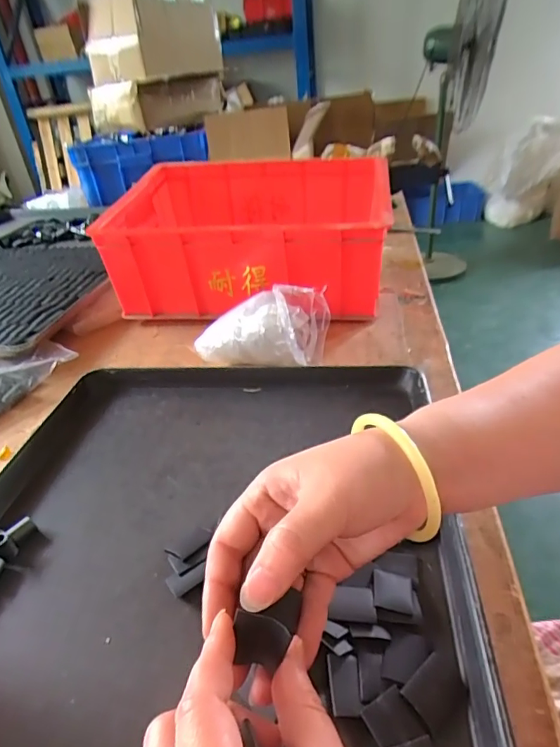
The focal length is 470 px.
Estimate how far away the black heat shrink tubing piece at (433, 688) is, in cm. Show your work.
Edge pixels: (456, 668), (417, 713)
True size ≈ 3.4 cm
Apparent size = sqrt((456 - 417)^2 + (713 - 668)^2) = 60 px
Distance from the camera = focal length * true size / apparent size = 470 * 3.4 / 60 = 26.6 cm
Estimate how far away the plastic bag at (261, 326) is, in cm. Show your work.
Edge pixels: (196, 339), (325, 343)
True size ≈ 15.1 cm
Apparent size = sqrt((325 - 196)^2 + (343 - 339)^2) = 129 px
Distance from the camera = focal length * true size / apparent size = 470 * 15.1 / 129 = 55.0 cm
